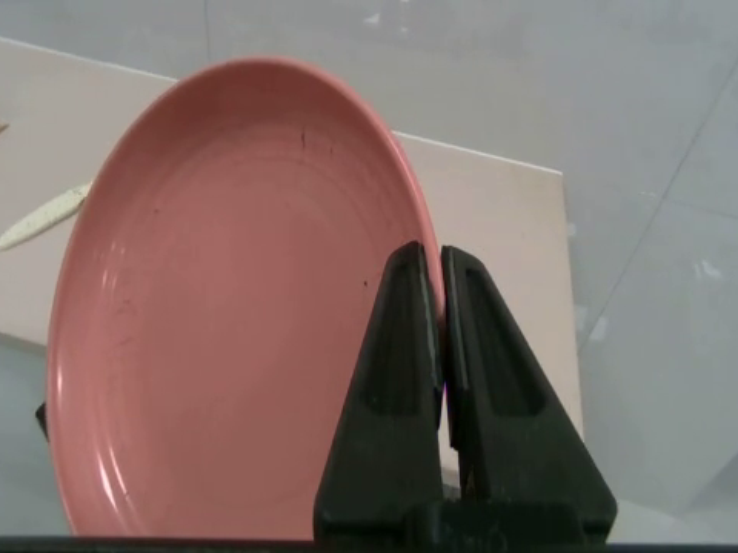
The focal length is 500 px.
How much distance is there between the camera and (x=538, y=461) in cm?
7.0

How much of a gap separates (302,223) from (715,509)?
1558 millimetres

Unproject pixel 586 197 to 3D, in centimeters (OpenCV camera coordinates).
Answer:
(34.2, -12.4, 76.9)

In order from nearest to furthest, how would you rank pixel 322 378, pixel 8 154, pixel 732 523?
pixel 322 378, pixel 8 154, pixel 732 523

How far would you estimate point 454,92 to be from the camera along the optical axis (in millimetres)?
746

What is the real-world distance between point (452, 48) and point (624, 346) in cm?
60.4

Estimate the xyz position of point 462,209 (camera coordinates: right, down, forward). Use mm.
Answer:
(128, -92, 684)

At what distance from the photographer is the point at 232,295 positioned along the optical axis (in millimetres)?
172

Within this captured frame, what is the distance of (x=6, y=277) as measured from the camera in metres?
0.484

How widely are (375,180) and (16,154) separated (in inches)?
28.92

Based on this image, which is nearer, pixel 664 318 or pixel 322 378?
pixel 322 378

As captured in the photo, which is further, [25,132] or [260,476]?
[25,132]

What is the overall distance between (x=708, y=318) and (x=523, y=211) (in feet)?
1.347

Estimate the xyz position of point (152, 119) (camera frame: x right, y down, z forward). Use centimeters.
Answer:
(-7.3, -5.4, 17.4)

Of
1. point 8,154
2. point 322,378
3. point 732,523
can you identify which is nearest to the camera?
point 322,378

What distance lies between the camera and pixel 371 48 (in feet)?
2.451

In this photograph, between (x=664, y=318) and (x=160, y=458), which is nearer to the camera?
(x=160, y=458)

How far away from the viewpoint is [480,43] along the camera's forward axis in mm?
696

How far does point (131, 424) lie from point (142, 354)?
0.98 inches

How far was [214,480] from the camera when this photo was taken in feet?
0.538

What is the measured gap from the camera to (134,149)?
0.586 feet

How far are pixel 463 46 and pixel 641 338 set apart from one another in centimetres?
59.2

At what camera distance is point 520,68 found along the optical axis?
697 mm
